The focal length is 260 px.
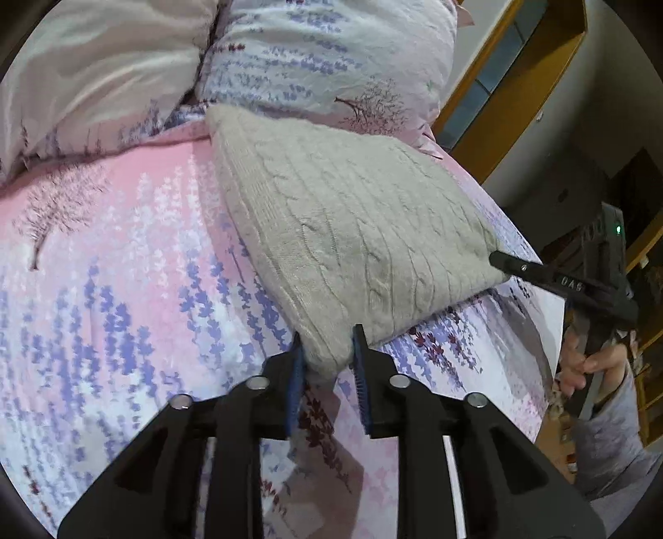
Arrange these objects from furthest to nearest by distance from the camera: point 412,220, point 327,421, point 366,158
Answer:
1. point 366,158
2. point 412,220
3. point 327,421

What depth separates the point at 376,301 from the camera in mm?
123

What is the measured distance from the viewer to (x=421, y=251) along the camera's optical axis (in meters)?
0.152

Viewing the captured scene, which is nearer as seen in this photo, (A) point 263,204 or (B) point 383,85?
(A) point 263,204

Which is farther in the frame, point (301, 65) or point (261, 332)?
point (301, 65)

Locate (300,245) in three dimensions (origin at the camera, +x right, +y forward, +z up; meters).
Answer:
(-0.013, 0.111, 0.011)

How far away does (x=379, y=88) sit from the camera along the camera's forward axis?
264 mm

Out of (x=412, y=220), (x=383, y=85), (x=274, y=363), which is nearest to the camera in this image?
(x=274, y=363)

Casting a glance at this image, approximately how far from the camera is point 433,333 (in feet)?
0.577

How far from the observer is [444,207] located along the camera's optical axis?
0.206 metres

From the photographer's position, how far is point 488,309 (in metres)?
0.223

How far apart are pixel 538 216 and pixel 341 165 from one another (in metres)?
4.134

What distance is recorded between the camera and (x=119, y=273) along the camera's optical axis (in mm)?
107

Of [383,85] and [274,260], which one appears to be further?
[383,85]

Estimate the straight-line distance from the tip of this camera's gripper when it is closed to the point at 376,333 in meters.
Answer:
0.024

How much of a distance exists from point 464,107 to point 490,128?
0.683 ft

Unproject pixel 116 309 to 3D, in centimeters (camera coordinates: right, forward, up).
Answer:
(-11.1, 9.7, -2.0)

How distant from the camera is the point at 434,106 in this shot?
0.342 m

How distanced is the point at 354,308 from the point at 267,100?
0.236 meters

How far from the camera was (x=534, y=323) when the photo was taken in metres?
0.258

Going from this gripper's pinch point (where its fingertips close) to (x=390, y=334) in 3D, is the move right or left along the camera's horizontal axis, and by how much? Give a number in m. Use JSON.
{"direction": "right", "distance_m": 0.035}

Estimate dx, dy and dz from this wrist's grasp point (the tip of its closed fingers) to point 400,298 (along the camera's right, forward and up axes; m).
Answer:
(0.038, 0.002, 0.019)

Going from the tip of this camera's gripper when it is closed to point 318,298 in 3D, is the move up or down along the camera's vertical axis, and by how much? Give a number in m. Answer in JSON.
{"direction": "up", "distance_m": 0.023}

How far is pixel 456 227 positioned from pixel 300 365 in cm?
17.9

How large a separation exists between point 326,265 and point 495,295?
23.3cm

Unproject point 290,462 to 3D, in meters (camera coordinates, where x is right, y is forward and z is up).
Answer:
(-0.018, 0.093, -0.089)

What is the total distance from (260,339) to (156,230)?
96mm
